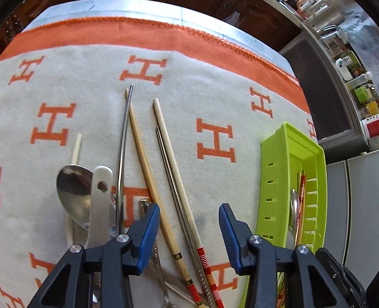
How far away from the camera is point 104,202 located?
96mm

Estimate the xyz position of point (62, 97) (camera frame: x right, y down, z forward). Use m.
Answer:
(-0.132, -0.063, 0.125)

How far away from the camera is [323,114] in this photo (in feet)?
1.653

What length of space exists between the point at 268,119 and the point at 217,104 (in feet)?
0.303

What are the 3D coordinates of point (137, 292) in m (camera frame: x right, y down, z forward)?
(-0.047, 0.124, 0.103)

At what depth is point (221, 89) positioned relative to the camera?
202 millimetres

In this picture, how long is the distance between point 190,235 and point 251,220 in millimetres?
77

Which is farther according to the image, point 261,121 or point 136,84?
point 261,121

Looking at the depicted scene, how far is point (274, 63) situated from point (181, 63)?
262 mm

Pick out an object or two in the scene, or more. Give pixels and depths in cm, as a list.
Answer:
- bench cloth (82, 93): 13.4 cm
- chopsticks (172, 189): 14.3 cm

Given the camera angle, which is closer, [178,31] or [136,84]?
[136,84]

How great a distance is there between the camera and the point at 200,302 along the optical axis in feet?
0.367

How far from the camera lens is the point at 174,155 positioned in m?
0.154

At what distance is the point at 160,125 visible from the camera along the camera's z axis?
153 mm

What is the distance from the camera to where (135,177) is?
135 mm

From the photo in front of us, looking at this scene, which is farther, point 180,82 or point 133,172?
point 180,82

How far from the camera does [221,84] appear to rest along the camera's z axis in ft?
0.672

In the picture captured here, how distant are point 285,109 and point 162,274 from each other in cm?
30.8
